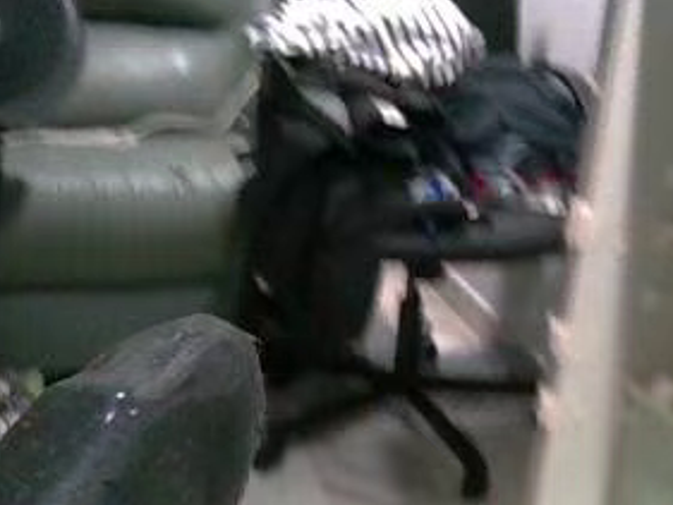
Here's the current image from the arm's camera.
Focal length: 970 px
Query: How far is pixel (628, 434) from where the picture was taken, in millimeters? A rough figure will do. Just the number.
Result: 983
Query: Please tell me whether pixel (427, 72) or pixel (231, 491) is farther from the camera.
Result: pixel (427, 72)
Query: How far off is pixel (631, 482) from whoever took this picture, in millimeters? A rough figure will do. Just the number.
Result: 982
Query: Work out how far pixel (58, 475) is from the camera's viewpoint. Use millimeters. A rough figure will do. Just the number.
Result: 69
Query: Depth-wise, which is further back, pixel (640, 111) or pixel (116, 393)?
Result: pixel (640, 111)
